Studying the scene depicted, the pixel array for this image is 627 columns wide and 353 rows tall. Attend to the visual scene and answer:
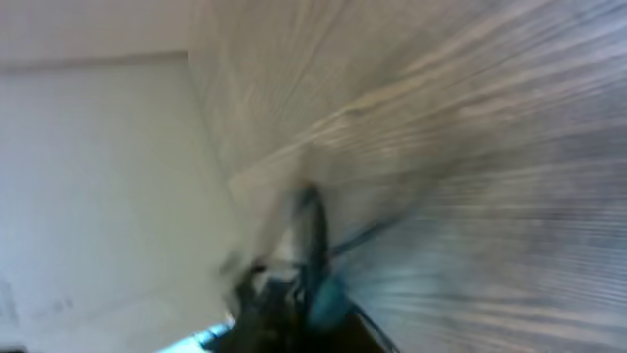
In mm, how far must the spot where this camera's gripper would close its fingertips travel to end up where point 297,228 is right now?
424

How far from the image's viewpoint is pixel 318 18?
304mm

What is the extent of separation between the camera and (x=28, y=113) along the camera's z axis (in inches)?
30.34

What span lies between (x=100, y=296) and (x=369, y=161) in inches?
32.14

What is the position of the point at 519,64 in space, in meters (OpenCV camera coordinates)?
(0.109, -0.058, 0.164)

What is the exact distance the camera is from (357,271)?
37.7 cm

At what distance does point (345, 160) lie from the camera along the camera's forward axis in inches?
13.09

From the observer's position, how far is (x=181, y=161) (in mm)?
907

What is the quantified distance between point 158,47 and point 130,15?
0.155 meters

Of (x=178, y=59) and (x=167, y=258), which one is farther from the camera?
(x=178, y=59)

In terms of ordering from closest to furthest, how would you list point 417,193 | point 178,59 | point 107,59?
1. point 417,193
2. point 107,59
3. point 178,59

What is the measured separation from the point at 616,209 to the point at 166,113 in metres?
0.964

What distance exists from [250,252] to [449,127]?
2.471 ft

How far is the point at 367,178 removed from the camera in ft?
1.006

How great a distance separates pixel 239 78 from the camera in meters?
0.554

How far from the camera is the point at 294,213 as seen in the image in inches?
19.94

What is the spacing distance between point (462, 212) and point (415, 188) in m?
0.043

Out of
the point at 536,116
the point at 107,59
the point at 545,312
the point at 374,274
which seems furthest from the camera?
the point at 107,59

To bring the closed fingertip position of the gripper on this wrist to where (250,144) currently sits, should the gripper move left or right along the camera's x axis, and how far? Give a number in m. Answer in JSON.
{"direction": "left", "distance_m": 0.115}

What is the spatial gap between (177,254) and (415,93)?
0.821 meters

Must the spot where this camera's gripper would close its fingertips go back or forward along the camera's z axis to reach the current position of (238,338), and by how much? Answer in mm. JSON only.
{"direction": "back", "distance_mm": 35}

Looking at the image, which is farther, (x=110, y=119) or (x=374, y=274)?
(x=110, y=119)

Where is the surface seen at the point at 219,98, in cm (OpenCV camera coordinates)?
(-20.1, -16.9, 70.4)

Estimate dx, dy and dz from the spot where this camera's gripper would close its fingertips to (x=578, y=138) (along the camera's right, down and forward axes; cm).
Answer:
(12.8, -5.2, 5.6)

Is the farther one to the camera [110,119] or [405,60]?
[110,119]

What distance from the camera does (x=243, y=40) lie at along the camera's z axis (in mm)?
491

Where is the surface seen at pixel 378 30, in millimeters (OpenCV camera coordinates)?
(52, -111, 243)
